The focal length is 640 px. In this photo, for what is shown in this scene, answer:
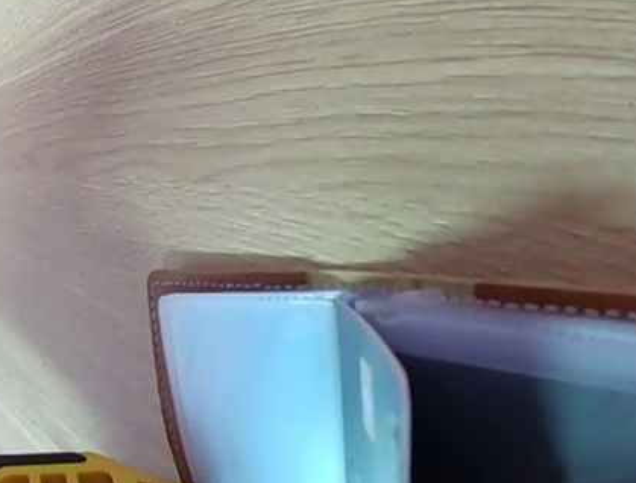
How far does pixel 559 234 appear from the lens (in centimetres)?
8.5

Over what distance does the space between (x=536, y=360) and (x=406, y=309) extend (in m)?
0.03

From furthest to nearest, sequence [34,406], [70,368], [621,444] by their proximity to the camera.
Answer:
[34,406], [70,368], [621,444]

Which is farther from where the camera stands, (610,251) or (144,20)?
(144,20)

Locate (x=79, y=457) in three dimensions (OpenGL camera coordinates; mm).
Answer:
(-69, -58, -163)

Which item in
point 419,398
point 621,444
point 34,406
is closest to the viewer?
point 621,444

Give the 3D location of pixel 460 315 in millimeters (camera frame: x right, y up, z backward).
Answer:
(21, -11, -93)

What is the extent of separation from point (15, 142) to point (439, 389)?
24.8 cm

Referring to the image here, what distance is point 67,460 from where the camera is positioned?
0.16 metres

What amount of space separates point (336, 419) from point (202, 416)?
4.7 centimetres

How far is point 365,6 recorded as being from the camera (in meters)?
0.11

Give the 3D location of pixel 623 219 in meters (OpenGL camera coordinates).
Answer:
(0.040, 0.004, -0.078)

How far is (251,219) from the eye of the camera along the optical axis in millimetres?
137

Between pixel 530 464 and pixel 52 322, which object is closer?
pixel 530 464

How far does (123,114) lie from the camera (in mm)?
180

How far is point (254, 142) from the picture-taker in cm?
13.5

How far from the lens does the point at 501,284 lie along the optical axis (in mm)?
93

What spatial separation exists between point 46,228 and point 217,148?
12.9 cm

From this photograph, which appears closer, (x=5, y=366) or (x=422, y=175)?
(x=422, y=175)

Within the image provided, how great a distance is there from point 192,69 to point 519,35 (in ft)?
0.29

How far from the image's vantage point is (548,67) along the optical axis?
0.08 m

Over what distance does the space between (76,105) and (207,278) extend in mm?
102

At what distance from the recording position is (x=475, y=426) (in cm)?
9.1
